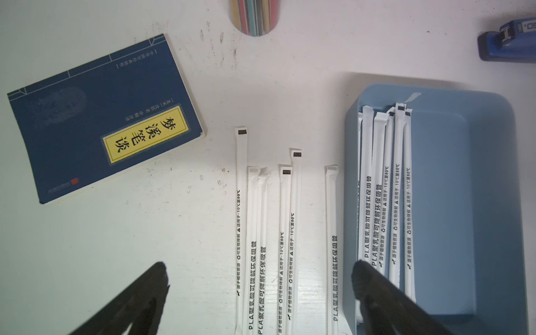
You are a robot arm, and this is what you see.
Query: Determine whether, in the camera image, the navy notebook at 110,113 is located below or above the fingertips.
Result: Above
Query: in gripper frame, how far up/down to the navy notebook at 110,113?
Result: Up: 4.1 centimetres
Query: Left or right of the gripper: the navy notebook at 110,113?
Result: left
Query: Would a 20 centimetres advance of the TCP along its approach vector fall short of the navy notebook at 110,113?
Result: No
